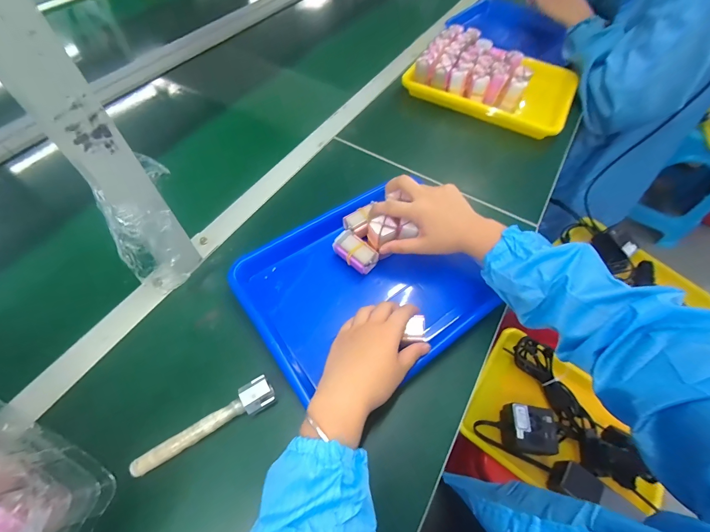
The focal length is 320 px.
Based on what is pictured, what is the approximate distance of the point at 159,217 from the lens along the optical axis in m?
0.36

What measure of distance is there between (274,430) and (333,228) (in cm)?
28.0

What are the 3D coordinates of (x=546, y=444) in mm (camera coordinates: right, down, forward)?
(326, 304, 549)

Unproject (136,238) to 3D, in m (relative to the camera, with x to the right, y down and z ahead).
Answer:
(-0.228, -0.028, 0.336)

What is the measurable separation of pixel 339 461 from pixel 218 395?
7.54 inches

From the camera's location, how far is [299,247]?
467 mm

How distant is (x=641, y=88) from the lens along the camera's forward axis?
1.951 feet

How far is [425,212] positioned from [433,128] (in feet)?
1.18

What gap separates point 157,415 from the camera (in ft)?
1.15

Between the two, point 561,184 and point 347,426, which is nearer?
point 347,426

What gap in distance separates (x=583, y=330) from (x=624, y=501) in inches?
16.09

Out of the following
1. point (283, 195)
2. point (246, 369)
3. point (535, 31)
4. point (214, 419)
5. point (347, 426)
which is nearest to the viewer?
point (347, 426)

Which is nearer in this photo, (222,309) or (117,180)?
(117,180)

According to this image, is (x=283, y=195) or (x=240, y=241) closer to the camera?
(x=240, y=241)

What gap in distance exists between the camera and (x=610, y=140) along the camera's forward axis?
2.345 feet

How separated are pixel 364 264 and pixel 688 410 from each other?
31.8 cm

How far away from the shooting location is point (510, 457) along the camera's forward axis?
22.38 inches

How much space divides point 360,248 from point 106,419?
33.8 centimetres

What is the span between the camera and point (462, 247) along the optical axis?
413 millimetres

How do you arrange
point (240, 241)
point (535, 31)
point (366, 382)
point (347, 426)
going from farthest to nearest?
point (535, 31), point (240, 241), point (366, 382), point (347, 426)

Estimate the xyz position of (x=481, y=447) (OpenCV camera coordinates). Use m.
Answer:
(0.226, 0.323, 0.574)

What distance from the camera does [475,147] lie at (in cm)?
69.7

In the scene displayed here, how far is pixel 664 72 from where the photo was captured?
22.43 inches
